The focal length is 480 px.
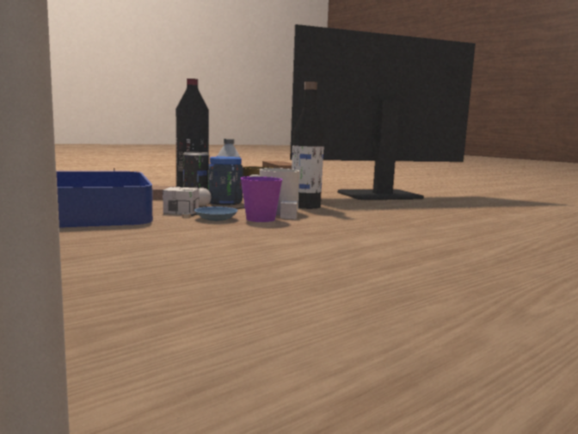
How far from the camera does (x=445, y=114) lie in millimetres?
1482

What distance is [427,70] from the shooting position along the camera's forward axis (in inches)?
56.47

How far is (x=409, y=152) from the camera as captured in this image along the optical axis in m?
1.467

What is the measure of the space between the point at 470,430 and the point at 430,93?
1.279m

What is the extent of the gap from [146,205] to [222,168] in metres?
0.276

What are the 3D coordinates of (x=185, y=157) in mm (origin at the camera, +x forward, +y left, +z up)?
(1206, 260, 150)

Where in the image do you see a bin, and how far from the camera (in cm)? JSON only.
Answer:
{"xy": [103, 199], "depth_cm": 89.0}

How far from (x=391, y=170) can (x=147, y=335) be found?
3.618 feet

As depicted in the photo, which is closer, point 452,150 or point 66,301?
point 66,301

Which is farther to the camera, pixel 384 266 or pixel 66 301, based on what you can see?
pixel 384 266

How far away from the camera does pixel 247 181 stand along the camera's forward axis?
97.2cm

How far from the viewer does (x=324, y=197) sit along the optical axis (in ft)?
4.533

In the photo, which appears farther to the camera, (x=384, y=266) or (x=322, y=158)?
(x=322, y=158)

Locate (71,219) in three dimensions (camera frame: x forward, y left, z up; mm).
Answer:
(876, 397, -4)

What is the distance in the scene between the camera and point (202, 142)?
1.275m

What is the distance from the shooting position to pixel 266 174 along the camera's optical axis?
106.9 cm

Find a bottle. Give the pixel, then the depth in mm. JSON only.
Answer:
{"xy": [309, 151], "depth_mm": 1149}

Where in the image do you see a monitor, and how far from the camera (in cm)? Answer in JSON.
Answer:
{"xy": [384, 99], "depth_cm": 140.7}

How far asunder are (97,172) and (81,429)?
955mm

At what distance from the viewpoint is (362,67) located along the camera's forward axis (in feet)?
4.481

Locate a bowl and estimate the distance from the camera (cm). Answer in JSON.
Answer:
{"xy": [216, 210], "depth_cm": 103.8}
